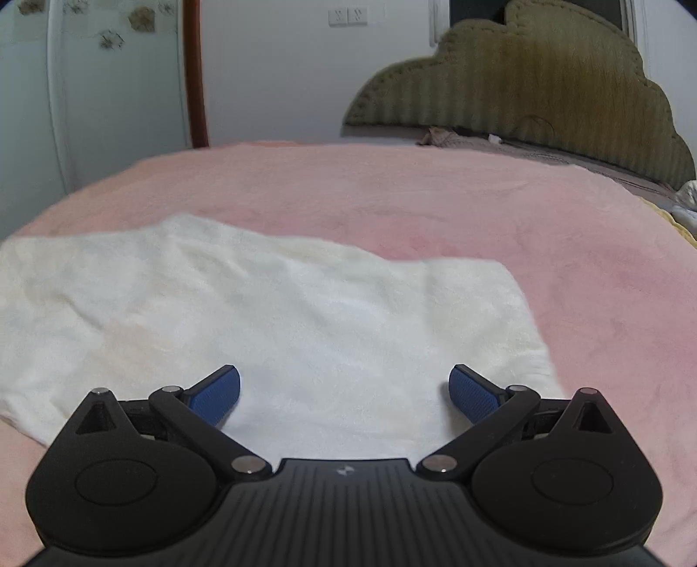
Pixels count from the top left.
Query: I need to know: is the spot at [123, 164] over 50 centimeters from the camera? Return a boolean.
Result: True
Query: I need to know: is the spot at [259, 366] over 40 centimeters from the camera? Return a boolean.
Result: False
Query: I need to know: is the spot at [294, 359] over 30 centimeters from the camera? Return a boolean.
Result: False
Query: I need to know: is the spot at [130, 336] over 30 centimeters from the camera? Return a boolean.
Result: False
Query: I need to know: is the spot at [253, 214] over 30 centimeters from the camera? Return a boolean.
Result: True
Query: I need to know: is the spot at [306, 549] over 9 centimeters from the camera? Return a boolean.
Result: False
